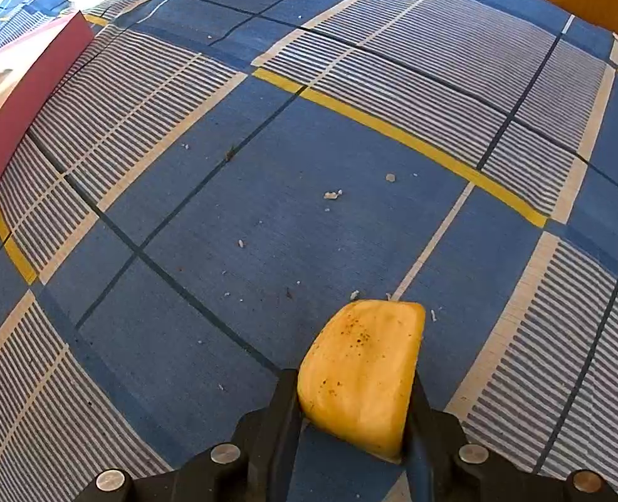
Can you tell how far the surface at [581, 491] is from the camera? 5.2 cm
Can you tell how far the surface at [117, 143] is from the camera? 18.2 cm
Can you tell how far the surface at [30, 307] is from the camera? 14.5 cm
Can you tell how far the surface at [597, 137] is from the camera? 15.2 cm
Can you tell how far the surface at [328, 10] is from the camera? 21.6 cm
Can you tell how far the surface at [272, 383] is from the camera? 12.3 cm
